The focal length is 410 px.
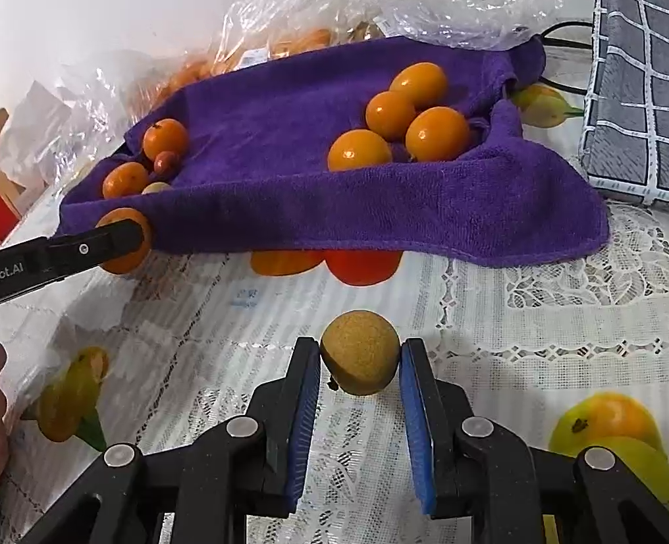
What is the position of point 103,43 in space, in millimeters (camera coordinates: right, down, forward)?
(-427, -402, 561)

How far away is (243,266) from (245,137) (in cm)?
15.2

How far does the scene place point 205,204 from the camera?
211mm

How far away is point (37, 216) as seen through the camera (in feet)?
1.329

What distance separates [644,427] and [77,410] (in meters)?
0.252

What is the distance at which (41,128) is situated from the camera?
548mm

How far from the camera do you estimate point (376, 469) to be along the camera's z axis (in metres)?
0.121

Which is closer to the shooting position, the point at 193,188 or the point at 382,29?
the point at 193,188

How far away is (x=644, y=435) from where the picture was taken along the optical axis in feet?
0.310

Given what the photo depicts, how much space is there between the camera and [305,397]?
9.6 centimetres

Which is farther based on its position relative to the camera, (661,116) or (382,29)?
(382,29)

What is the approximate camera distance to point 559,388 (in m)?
0.118

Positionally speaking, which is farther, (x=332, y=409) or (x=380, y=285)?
(x=380, y=285)

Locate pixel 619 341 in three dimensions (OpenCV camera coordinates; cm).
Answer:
(10.2, 2.7, 11.8)

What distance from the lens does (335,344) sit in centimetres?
11.5

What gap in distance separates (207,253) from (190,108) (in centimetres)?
23.8

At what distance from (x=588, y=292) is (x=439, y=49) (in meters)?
0.225

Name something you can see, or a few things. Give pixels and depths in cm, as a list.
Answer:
- tan speckled fruit [360,352]: 11.1 cm
